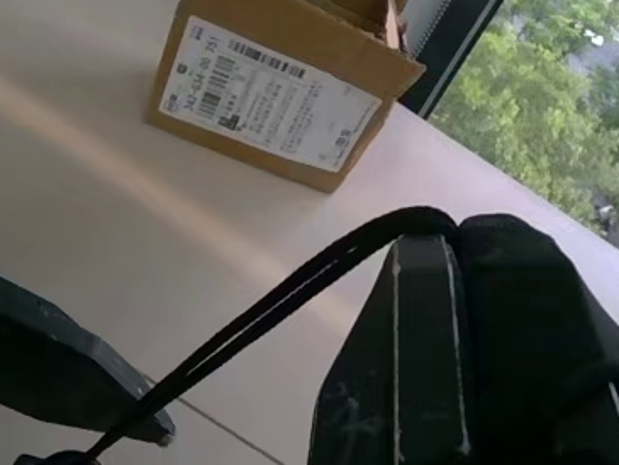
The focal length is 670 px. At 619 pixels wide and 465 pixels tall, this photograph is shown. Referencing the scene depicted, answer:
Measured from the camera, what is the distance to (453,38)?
821mm

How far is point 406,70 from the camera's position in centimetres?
39.3

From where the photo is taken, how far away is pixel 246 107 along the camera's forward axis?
1.367 feet

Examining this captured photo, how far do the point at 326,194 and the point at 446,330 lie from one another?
1.297 ft

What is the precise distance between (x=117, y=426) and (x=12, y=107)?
0.913ft

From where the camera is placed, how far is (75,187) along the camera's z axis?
368mm

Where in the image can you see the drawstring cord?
(246, 316)

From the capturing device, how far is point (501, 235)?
8.2 centimetres

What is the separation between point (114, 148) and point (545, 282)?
36.7 centimetres

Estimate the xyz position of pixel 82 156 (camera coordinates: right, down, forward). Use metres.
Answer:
(-0.124, -0.042, 0.387)

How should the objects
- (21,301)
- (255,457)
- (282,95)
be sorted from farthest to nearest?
(282,95) → (255,457) → (21,301)

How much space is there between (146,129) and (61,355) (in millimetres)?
283

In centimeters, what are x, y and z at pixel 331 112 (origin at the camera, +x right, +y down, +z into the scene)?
(1.4, -7.4, 41.6)

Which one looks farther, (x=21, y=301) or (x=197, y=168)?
(x=197, y=168)

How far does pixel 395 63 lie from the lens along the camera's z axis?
1.274 feet

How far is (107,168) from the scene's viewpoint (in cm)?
38.9

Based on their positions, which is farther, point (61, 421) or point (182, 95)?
point (182, 95)

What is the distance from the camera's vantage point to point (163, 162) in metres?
0.415
